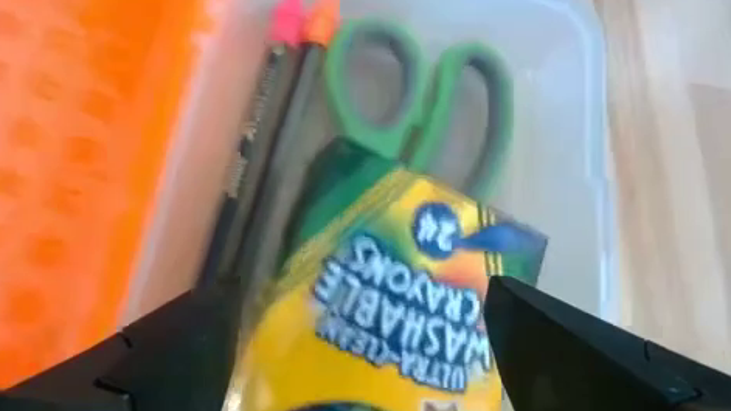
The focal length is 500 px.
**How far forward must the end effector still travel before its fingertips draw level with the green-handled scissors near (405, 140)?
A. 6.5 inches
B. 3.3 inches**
B. 3.3 inches

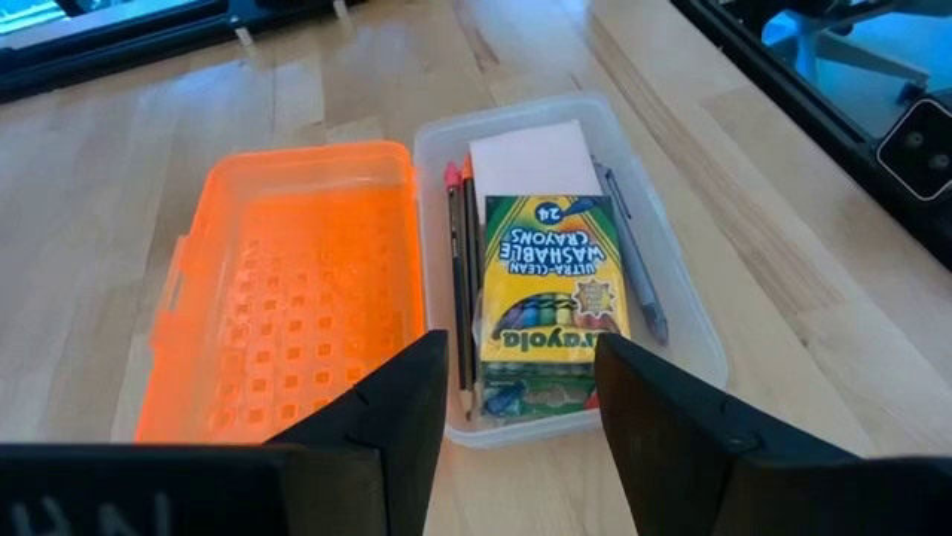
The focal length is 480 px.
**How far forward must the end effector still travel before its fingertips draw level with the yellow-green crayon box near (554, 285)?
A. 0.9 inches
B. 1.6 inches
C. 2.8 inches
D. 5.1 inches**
D. 5.1 inches

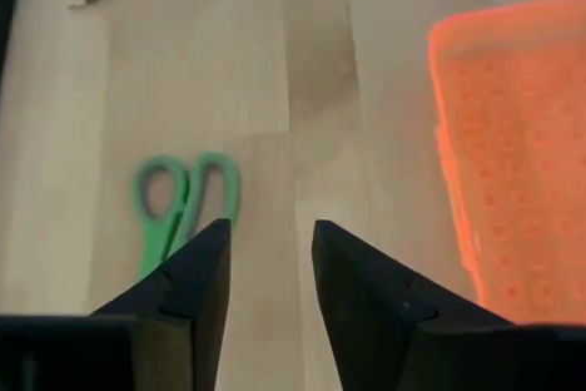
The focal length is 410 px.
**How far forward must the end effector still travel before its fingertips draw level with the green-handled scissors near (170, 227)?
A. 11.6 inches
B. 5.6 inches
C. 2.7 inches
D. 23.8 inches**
B. 5.6 inches

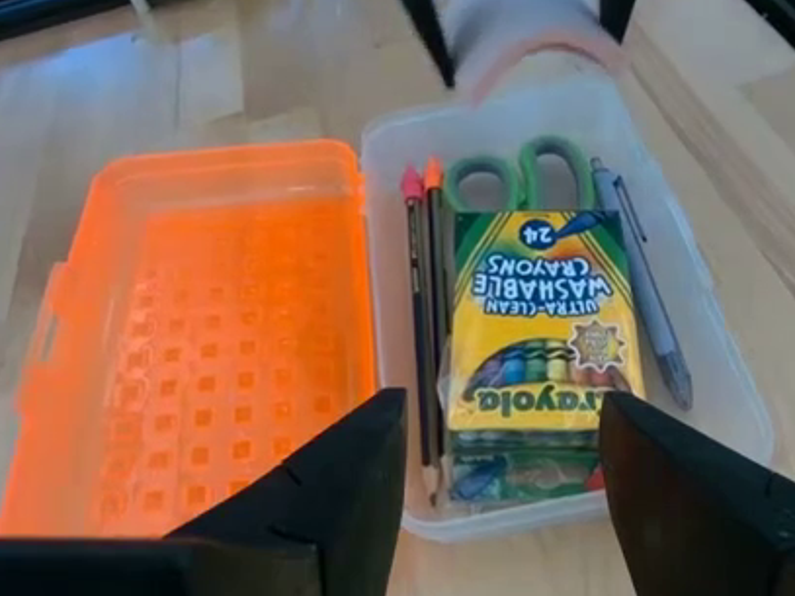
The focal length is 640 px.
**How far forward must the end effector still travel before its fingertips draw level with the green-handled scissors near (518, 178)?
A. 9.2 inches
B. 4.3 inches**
A. 9.2 inches

